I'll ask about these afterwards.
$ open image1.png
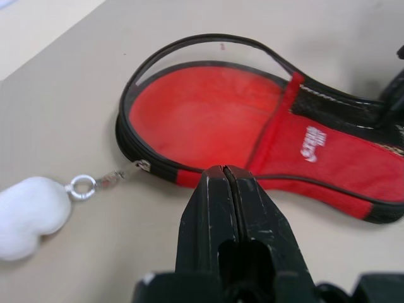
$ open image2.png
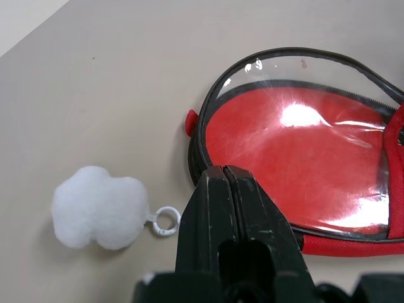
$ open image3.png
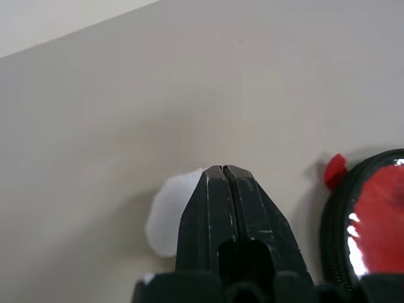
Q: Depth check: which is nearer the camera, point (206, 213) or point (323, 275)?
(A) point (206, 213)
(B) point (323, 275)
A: (A)
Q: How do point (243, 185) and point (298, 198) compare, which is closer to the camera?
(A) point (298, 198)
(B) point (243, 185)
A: (B)
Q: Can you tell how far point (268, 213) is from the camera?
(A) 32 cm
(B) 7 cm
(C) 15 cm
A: (B)
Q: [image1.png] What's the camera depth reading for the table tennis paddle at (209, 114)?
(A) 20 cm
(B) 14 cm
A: (A)
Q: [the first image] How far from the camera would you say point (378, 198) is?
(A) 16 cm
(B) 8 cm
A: (A)
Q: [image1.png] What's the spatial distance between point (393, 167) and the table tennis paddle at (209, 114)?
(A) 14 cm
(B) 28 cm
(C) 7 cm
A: (A)
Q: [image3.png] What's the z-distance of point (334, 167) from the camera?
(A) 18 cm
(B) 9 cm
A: (A)
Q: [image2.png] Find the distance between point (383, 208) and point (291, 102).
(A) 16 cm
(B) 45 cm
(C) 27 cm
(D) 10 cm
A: (D)
